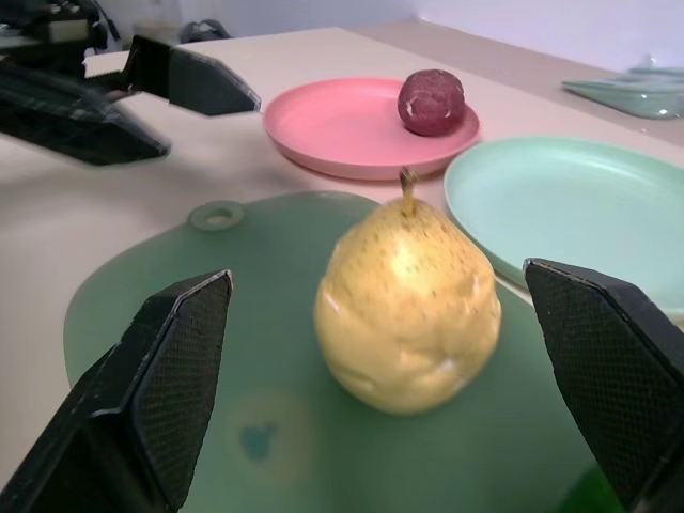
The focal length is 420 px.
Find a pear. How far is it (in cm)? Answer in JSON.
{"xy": [407, 309], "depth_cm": 13.8}
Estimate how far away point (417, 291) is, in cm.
13.7
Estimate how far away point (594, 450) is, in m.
0.075
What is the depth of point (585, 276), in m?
0.082
